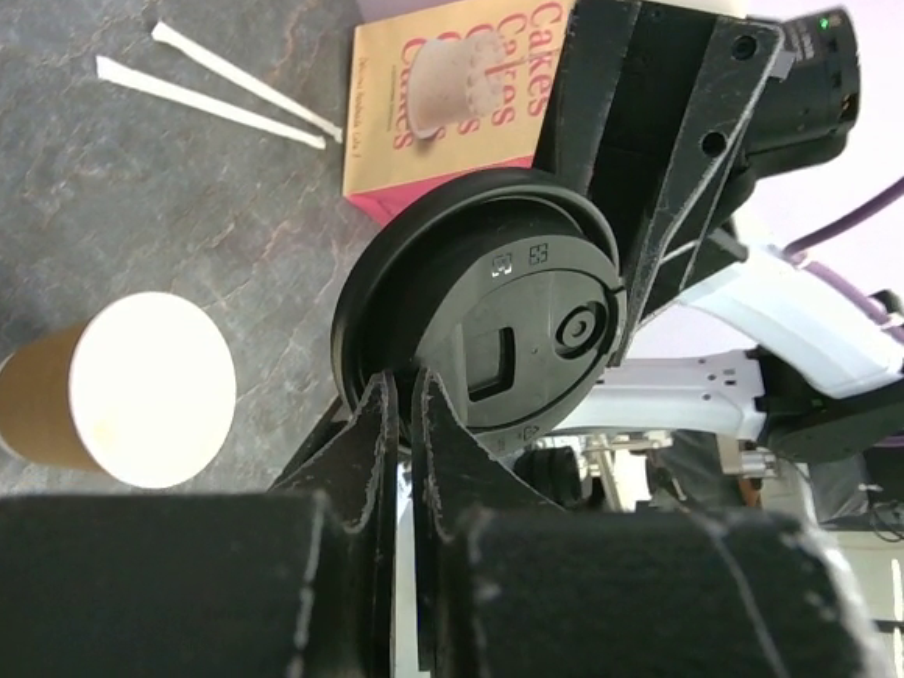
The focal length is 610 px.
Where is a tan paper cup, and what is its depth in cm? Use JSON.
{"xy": [122, 393], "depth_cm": 25.8}
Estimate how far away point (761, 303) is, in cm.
38.8
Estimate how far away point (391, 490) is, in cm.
8.4
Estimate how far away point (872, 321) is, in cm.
41.5
